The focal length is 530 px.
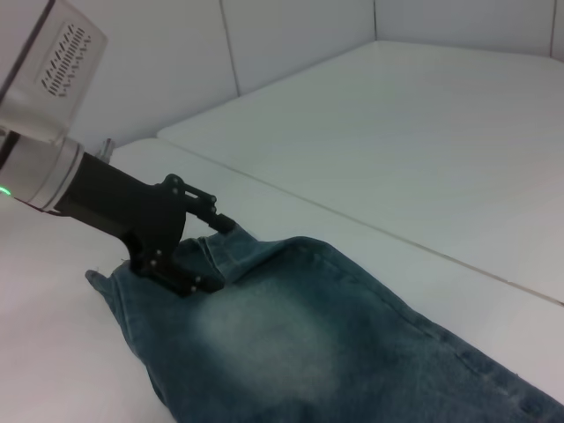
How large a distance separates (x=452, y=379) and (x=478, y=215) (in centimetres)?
23.4

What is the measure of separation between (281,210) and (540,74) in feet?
1.805

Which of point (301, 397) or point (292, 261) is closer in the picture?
point (301, 397)

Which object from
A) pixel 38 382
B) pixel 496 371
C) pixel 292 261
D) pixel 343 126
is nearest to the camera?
pixel 496 371

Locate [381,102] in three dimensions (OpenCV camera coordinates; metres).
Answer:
(0.157, -0.186, 0.900)

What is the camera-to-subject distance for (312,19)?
1084 mm

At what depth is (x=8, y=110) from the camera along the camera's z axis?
311 mm

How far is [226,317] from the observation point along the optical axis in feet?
1.560

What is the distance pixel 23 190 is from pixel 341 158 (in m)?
0.459

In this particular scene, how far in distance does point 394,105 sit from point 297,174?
0.867 feet

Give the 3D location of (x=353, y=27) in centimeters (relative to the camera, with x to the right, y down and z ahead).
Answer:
(14.3, -40.2, 116.4)

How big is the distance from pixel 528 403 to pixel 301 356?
16.2 centimetres

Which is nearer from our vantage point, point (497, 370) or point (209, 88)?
point (497, 370)

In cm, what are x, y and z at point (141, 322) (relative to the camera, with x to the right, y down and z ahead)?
(-13.1, 9.8, 48.0)

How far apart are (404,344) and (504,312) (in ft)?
0.305

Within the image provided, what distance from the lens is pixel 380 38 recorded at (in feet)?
3.979

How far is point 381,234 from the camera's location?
22.08 inches

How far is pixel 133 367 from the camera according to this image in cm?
44.8

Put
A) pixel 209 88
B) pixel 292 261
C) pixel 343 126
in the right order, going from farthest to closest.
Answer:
pixel 209 88, pixel 343 126, pixel 292 261

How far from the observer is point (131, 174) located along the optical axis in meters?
0.797

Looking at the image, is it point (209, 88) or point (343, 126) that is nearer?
point (343, 126)

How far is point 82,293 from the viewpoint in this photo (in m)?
0.552

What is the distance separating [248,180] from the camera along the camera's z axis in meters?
0.720
